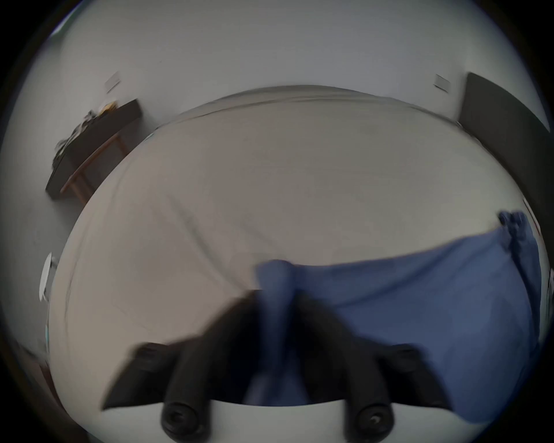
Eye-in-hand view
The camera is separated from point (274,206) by 17.3 centimetres.
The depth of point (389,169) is 20.6 centimetres.
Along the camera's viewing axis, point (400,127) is 34.7 centimetres out.
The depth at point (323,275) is 12.1 centimetres.
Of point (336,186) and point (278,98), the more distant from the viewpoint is point (278,98).
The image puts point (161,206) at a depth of 19.5 centimetres.
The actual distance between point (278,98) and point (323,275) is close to 71.6 centimetres.
